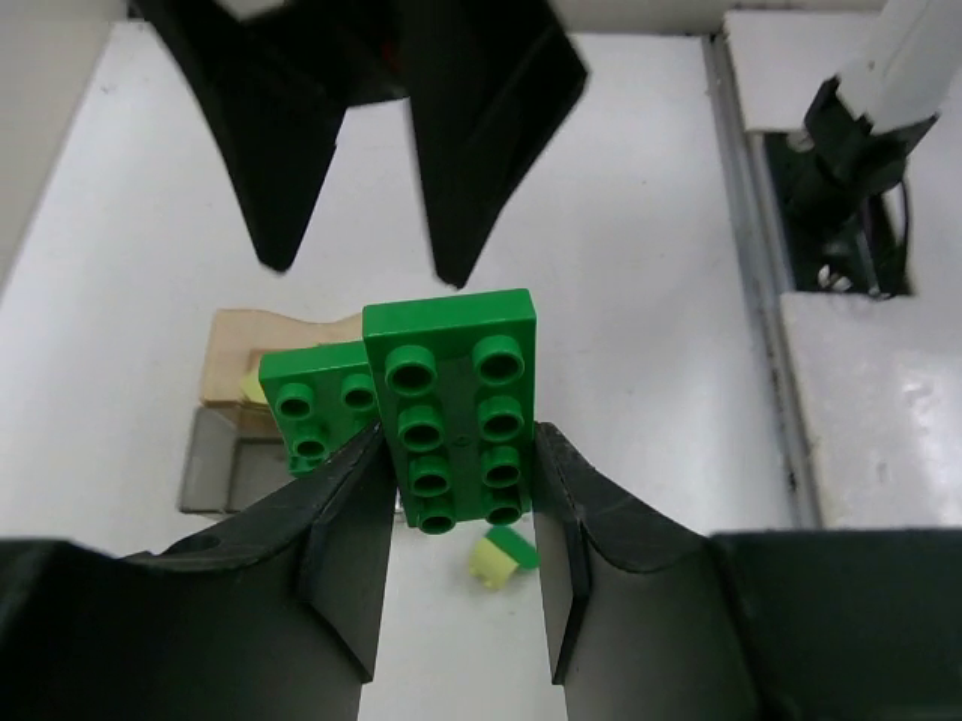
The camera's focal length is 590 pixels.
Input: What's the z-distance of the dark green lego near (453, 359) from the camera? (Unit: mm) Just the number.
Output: 111
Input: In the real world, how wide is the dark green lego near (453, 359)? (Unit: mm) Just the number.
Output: 32
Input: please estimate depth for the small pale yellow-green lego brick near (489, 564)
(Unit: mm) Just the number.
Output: 416
